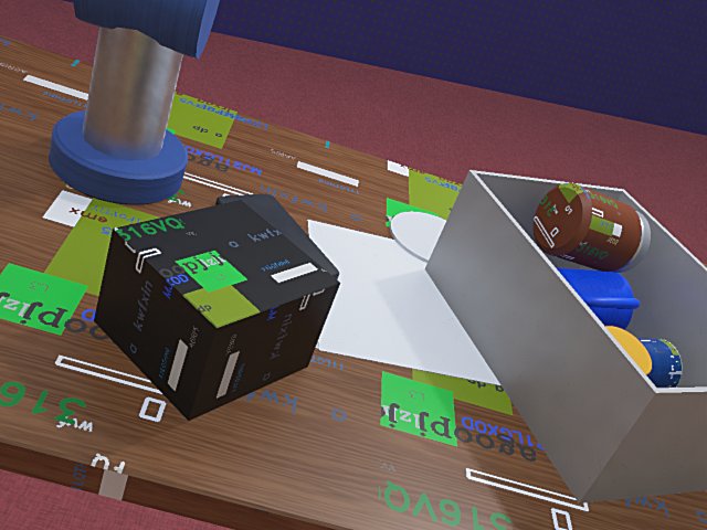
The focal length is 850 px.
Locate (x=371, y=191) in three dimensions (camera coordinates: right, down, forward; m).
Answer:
(0.021, -0.085, 0.981)

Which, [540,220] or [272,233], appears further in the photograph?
[540,220]

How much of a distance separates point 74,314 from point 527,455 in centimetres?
37.6

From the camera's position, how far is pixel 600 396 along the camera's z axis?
0.642 m

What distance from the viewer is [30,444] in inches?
21.14

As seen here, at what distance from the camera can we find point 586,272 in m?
0.829

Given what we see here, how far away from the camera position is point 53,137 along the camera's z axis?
78.9cm

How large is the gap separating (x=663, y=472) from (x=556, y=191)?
0.275 m

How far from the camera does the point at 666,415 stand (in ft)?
2.033

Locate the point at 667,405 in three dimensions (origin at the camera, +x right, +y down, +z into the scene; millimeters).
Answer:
(227, 102, 611)

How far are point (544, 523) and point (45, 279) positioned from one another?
1.404 feet

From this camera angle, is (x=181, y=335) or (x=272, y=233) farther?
(x=272, y=233)

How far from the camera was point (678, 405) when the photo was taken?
617 millimetres

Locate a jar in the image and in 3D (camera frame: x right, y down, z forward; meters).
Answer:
[590, 229], at (0.216, -0.033, 0.772)

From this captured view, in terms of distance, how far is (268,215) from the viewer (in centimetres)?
84.3

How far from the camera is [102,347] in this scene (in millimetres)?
629

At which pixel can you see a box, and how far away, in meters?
[212,304], 0.568 meters

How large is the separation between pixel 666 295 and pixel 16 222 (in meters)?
0.613

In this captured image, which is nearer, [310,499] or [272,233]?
[310,499]
